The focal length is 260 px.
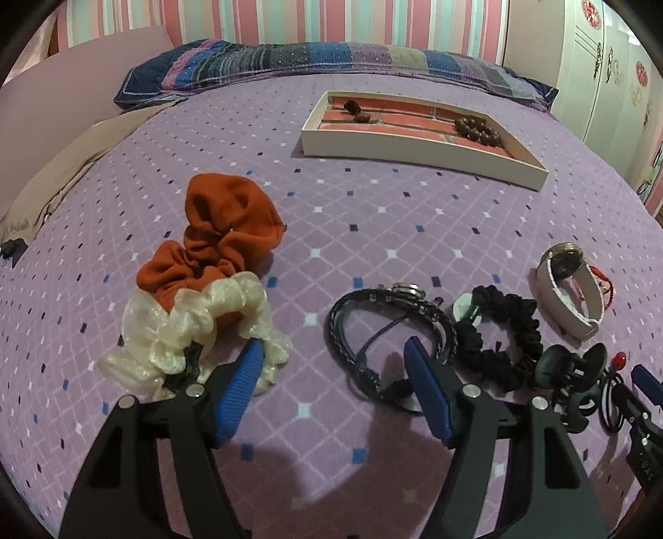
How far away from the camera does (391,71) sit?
77.6 centimetres

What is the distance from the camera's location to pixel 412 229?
0.20 meters

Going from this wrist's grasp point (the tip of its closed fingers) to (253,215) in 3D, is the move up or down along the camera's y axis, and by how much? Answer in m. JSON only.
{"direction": "up", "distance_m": 0.068}

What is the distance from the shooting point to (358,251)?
17.8cm

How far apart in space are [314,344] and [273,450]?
0.203 ft

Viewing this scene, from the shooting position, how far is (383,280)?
0.16 metres

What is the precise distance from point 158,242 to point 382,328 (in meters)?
0.20

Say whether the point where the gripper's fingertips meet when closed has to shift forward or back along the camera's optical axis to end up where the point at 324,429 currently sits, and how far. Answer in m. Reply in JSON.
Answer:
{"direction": "back", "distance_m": 0.023}

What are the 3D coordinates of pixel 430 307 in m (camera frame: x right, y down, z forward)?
(0.056, 0.020, 0.137)

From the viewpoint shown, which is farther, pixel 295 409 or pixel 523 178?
pixel 523 178

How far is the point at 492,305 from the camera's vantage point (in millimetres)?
136

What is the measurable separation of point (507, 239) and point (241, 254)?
217 millimetres

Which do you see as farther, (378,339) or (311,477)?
(378,339)

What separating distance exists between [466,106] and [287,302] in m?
0.71

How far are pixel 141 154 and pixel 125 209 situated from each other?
230mm

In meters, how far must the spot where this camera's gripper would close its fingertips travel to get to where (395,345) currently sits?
0.04

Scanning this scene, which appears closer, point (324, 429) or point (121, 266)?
point (324, 429)

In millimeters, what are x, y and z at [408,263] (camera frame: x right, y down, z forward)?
(53, -6, 172)

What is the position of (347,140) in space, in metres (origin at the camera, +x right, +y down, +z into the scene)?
(0.017, -0.148, 0.261)

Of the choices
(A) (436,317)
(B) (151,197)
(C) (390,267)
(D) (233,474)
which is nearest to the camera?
(D) (233,474)

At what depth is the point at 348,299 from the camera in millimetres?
144

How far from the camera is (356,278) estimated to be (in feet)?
0.54

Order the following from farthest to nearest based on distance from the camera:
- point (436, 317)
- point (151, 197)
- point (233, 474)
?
point (151, 197)
point (436, 317)
point (233, 474)

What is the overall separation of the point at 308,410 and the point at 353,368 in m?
0.03

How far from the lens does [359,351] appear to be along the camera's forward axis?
5.22 inches

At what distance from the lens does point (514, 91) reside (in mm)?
788

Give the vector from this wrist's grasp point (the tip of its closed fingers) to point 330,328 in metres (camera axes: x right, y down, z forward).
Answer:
(-0.001, -0.004, 0.006)
